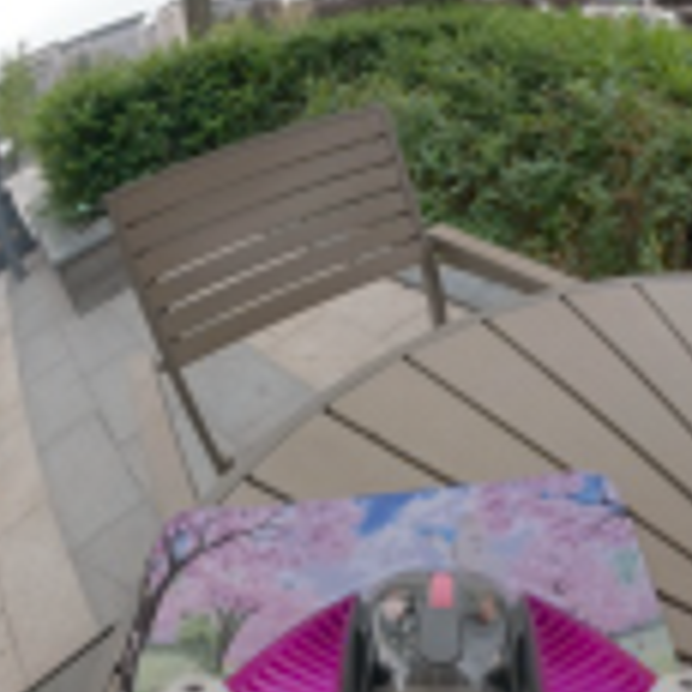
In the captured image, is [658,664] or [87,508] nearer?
[658,664]

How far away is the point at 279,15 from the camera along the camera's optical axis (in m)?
4.407

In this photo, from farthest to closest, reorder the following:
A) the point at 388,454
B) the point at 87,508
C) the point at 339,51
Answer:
the point at 339,51
the point at 87,508
the point at 388,454

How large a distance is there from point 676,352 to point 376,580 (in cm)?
27.8

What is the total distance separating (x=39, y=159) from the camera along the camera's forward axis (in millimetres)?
2631

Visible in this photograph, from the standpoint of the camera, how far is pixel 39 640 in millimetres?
1065

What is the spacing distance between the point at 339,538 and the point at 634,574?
157 millimetres

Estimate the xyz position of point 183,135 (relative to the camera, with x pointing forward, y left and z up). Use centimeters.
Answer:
(291.2, 102.7, 127.7)

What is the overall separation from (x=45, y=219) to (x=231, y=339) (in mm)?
3227

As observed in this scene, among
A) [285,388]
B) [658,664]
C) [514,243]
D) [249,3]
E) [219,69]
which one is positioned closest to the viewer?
[658,664]

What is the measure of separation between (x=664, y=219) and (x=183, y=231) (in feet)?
5.023

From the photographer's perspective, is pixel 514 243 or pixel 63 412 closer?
pixel 63 412

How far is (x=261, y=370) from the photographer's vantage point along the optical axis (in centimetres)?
185.2

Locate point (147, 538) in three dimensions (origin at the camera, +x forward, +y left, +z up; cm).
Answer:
(129.5, 56.1, -49.7)

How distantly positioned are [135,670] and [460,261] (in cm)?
79.1

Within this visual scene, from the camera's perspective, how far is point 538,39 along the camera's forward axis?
2492 millimetres

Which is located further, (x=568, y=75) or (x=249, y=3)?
(x=249, y=3)

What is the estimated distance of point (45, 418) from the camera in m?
1.891

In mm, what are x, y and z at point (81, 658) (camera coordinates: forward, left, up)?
(1023, 720, -742)

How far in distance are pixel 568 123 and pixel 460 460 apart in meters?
1.989

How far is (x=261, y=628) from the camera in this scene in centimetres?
23.3

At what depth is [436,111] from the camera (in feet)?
7.100

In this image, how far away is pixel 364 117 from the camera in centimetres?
86.7
